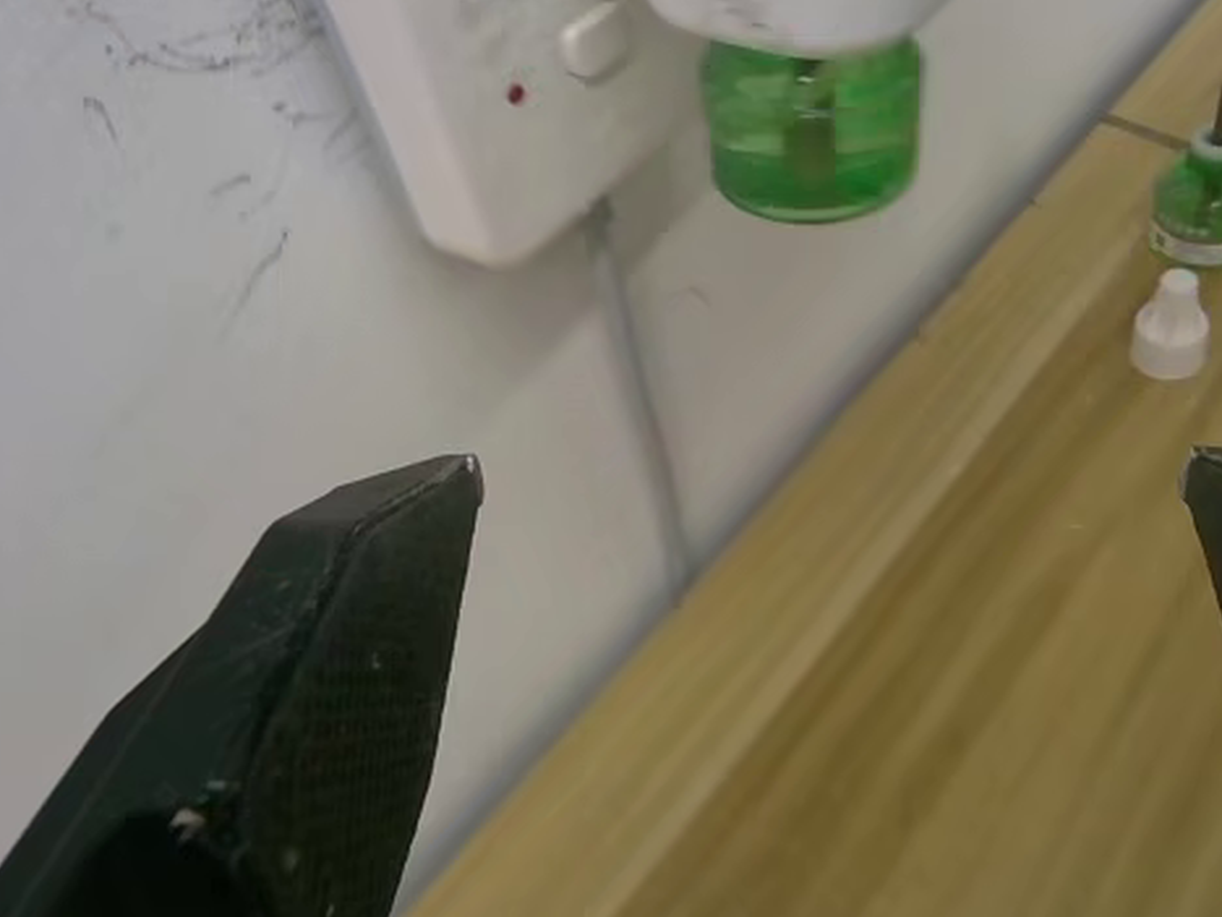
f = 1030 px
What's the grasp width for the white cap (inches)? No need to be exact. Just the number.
1
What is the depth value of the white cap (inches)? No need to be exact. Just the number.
15
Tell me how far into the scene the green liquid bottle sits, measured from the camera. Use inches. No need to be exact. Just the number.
7
